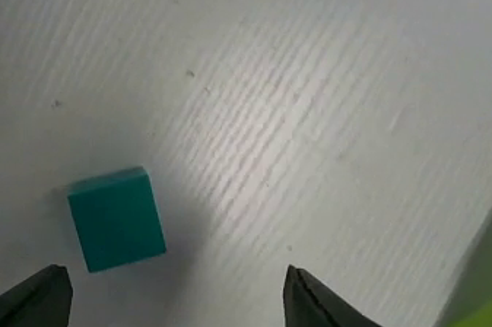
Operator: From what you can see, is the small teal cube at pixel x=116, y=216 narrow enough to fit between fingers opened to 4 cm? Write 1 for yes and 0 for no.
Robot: 1
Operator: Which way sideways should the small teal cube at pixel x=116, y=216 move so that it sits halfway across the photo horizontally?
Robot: right
